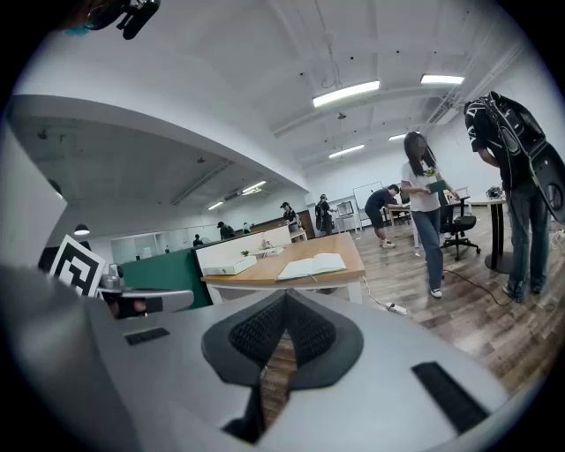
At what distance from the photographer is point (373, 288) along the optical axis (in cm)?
133.6

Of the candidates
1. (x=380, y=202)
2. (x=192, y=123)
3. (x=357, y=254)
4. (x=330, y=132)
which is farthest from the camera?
(x=330, y=132)

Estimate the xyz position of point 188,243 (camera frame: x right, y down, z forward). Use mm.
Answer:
(-4435, 842, 5210)

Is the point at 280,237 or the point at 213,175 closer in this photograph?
the point at 280,237

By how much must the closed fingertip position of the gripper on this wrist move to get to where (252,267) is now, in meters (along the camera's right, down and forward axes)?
(-0.217, 0.234, 0.738)

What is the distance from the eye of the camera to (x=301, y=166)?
5.29 m

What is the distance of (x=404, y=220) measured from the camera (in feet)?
12.74

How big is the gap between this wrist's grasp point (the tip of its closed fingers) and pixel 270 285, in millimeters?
543

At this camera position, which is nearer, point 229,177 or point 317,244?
point 317,244

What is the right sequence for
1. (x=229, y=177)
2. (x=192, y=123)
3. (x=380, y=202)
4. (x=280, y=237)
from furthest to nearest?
(x=229, y=177)
(x=380, y=202)
(x=280, y=237)
(x=192, y=123)

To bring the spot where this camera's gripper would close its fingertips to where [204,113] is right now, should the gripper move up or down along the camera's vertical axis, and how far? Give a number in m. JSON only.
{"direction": "up", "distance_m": 1.421}

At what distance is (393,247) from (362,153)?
4.23 m

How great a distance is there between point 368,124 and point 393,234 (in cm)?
355.6

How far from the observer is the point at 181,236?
5026 mm

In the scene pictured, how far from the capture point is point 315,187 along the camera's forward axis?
5.51 metres

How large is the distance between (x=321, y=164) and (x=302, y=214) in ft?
7.52

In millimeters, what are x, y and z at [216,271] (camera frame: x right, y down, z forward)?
(-465, 311, 801)

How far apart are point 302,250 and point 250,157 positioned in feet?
5.73

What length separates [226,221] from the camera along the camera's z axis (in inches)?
235.14

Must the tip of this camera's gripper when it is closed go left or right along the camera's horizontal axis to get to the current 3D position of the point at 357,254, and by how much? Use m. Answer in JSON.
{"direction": "right", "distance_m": 0.351}

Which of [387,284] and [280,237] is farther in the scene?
[280,237]

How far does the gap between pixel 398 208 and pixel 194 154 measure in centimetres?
506.3

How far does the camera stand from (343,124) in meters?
3.31

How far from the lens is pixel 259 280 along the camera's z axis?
0.60 m

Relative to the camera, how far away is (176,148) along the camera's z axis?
2477 mm

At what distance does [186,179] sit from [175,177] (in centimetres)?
43.0

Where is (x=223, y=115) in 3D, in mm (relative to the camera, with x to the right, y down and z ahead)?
(-921, -1599, 1523)
